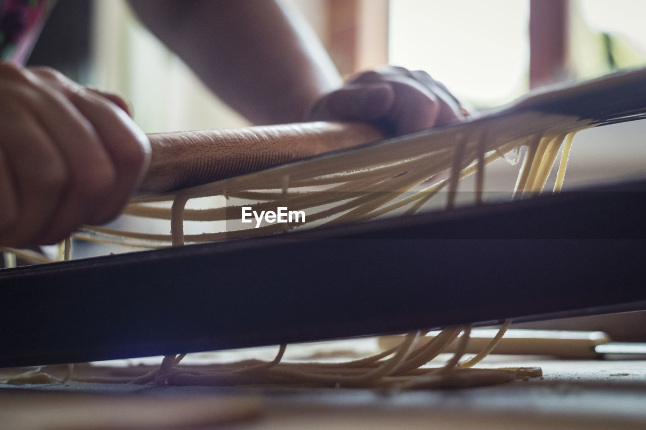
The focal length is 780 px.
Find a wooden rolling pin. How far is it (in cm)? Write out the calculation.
Position in the image: (242, 151)
Edge pixels: (149, 168), (376, 130)
Apparent size = √((376 − 149)² + (168 − 130)²) = 230 px
Physical size ≈ 16.0 cm
Depth = focal length × physical size ÷ apparent size = 780 × 16.0 ÷ 230 = 54.3 cm
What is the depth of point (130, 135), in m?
0.427
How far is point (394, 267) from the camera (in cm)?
45.4
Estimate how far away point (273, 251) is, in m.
0.467
